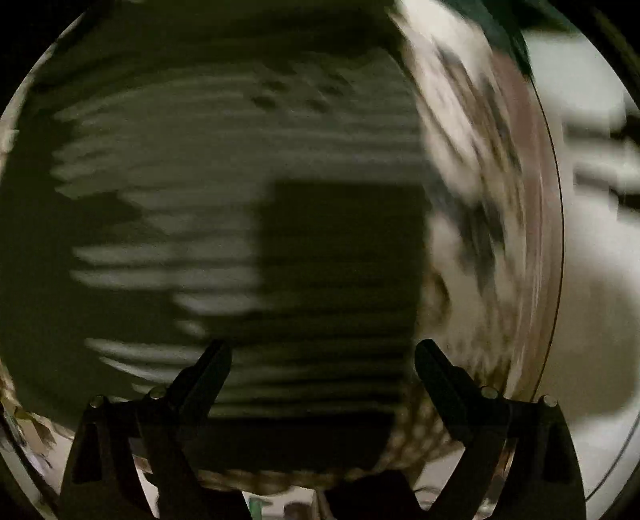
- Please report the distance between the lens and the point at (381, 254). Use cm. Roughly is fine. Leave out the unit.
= 18
